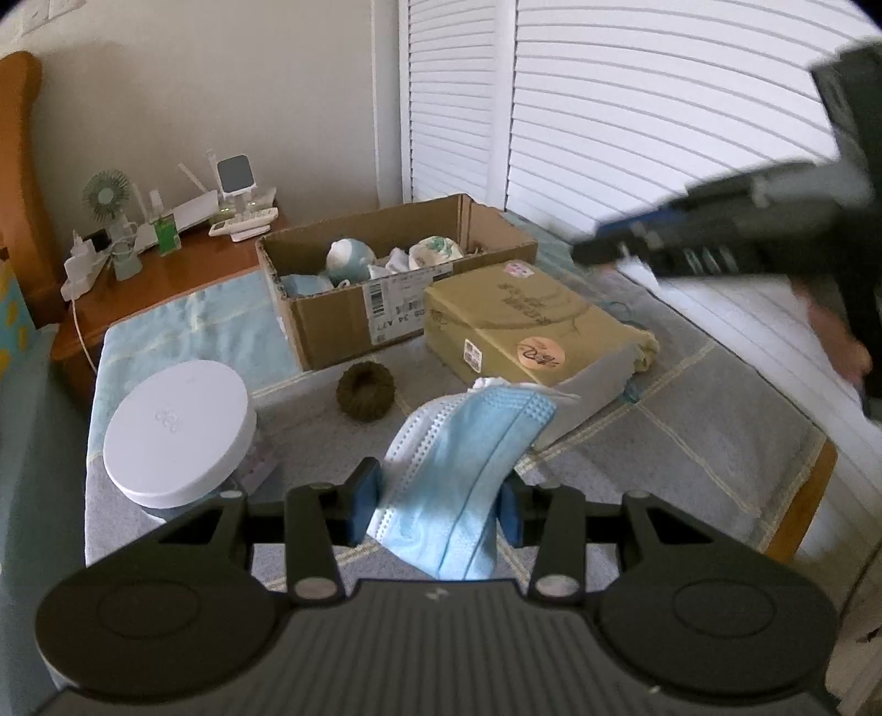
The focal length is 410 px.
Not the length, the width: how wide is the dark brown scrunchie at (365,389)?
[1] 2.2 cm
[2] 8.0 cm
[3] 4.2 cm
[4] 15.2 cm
3
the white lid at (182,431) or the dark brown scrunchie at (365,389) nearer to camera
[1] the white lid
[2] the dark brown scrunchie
1
